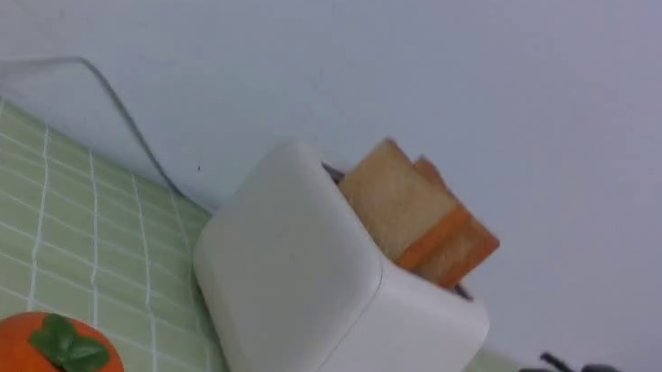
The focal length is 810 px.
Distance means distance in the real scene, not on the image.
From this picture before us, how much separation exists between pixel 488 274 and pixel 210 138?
401 mm

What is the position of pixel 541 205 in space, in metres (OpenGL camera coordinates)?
(0.246, -0.024, -0.985)

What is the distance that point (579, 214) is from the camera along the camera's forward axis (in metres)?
1.006

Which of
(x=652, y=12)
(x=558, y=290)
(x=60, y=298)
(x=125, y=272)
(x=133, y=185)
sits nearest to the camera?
(x=60, y=298)

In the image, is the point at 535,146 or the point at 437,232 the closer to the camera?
the point at 437,232

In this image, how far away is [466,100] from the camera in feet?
2.928

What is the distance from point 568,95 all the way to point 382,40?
0.746 feet

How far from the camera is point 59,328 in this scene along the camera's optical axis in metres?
0.423

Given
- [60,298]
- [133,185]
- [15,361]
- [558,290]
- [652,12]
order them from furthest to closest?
[558,290] → [652,12] → [133,185] → [60,298] → [15,361]

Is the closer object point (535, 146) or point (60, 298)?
point (60, 298)

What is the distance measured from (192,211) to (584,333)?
0.570 m

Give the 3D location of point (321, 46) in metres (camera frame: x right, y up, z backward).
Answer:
(-0.010, 0.140, -0.821)

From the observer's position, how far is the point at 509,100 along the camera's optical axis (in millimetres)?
905

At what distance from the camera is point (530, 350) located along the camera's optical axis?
110.3 centimetres

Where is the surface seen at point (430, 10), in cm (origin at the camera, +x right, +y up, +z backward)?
(9.8, 17.5, -83.2)

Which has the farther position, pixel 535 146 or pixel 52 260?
pixel 535 146

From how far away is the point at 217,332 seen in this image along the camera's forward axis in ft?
2.060

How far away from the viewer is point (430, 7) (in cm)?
83.1

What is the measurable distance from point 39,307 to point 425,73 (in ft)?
1.603

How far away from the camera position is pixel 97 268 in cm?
62.1

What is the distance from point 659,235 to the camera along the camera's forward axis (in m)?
1.044

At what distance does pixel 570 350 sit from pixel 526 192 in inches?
10.83

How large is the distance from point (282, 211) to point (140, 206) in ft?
0.676
